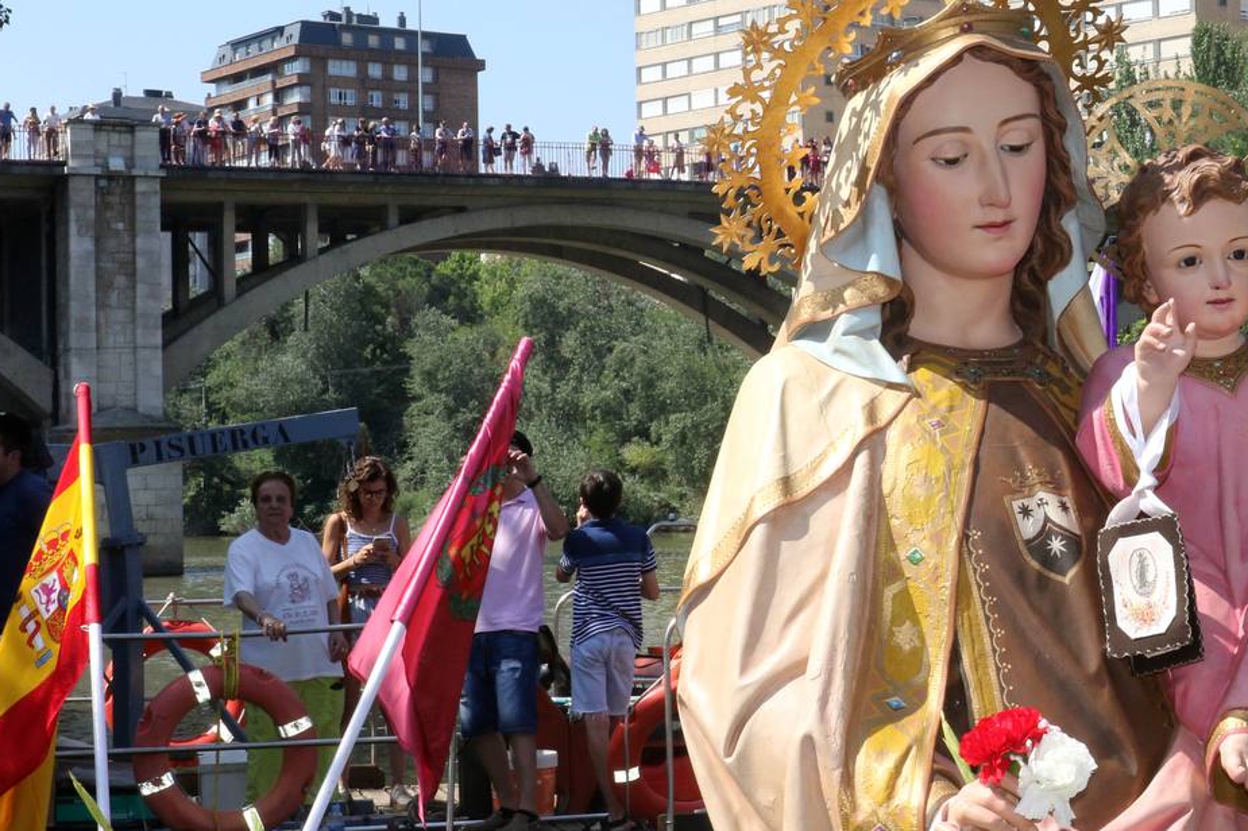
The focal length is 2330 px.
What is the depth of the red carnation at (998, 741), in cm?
265.2
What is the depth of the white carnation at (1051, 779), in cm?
256.6
